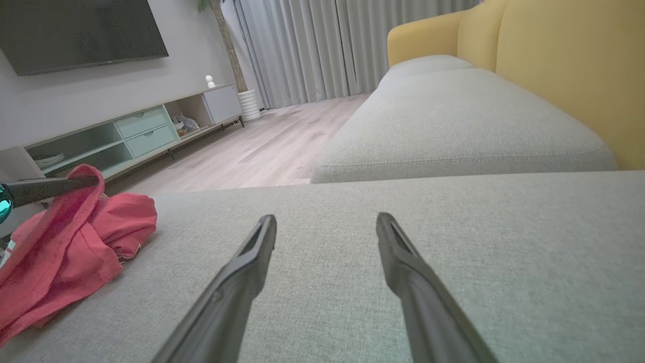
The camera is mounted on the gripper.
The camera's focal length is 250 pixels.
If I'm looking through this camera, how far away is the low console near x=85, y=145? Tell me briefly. Approximately 5.7ft.
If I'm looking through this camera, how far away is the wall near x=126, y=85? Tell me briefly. Approximately 6.7ft.
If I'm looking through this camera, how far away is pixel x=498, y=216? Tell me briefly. Approximately 0.7ft.
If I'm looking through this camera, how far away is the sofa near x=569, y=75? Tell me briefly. Approximately 1.9ft.
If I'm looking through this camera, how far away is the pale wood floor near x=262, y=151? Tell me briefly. Approximately 6.3ft.
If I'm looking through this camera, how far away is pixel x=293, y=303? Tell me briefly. Approximately 0.6ft.
